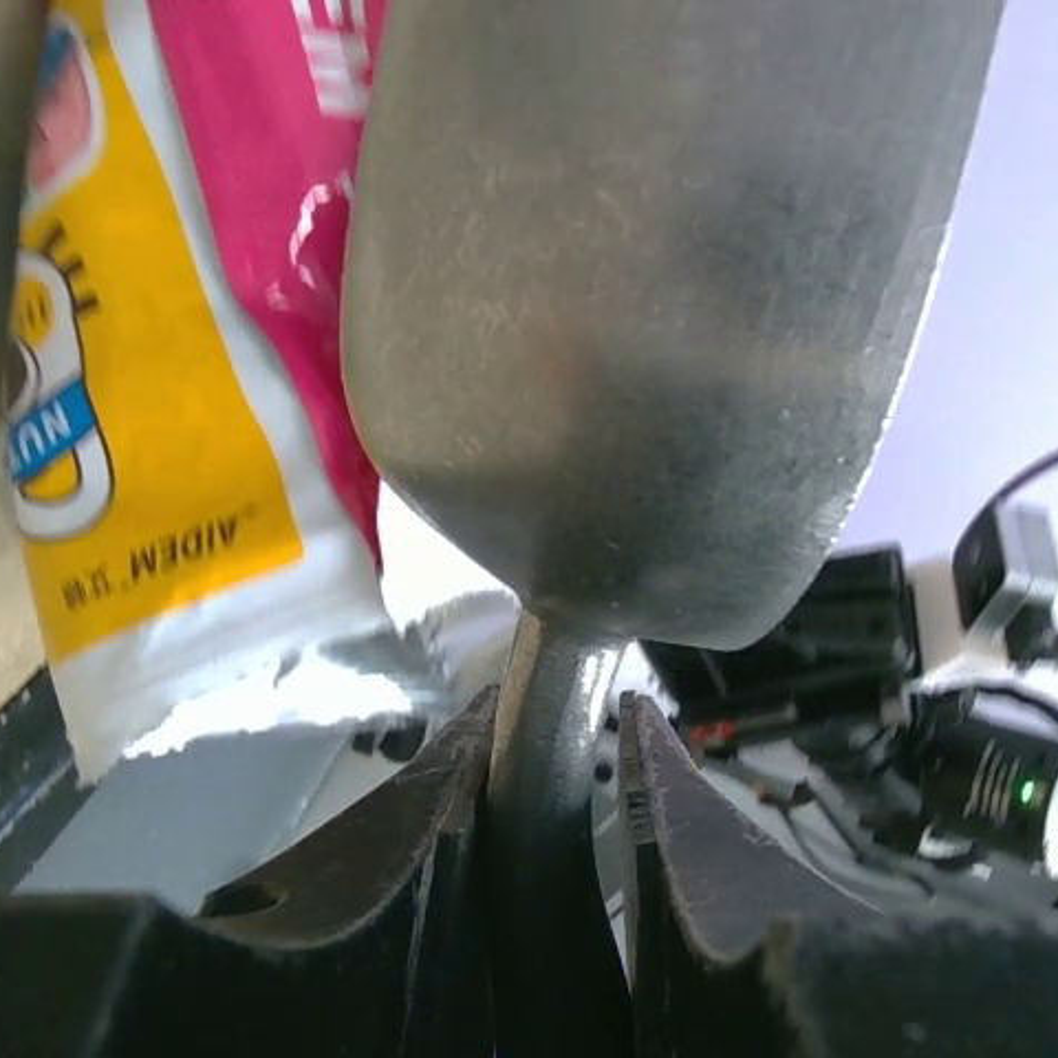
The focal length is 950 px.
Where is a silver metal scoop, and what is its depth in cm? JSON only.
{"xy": [657, 188], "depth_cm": 8.2}
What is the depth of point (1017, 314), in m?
0.71
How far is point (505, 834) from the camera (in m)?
0.10
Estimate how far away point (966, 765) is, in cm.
40.5
